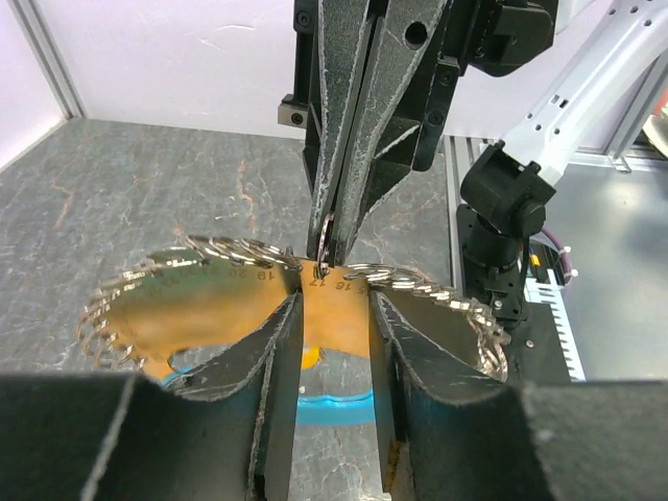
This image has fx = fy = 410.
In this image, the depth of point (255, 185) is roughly 634 mm.
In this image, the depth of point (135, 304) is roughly 154 mm.
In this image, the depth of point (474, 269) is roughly 503 mm.
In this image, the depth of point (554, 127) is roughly 394 mm.
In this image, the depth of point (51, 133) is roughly 728 mm.
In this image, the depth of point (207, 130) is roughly 745 mm.
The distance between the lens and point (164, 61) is 718 mm.
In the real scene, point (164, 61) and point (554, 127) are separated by 650 mm, point to point.
